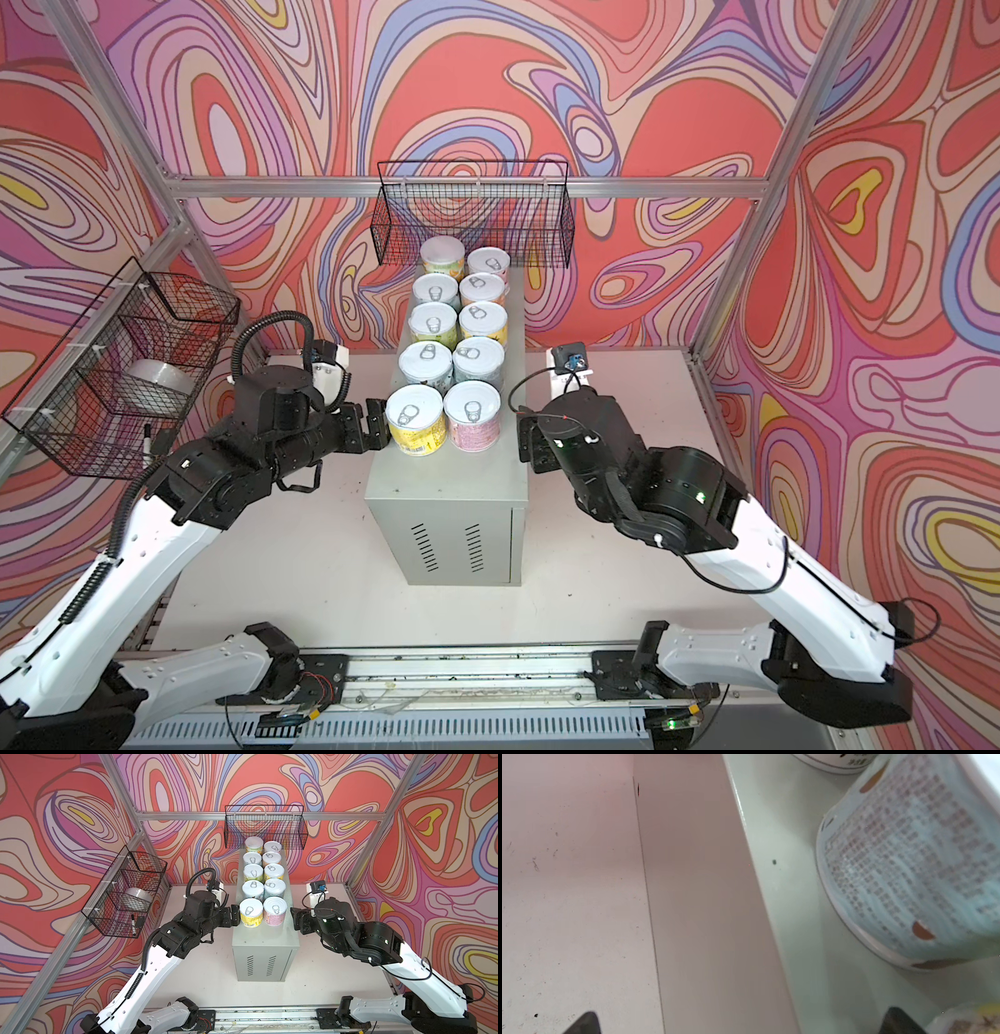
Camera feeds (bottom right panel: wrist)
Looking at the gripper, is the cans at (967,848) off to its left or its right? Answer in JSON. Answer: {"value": "right"}
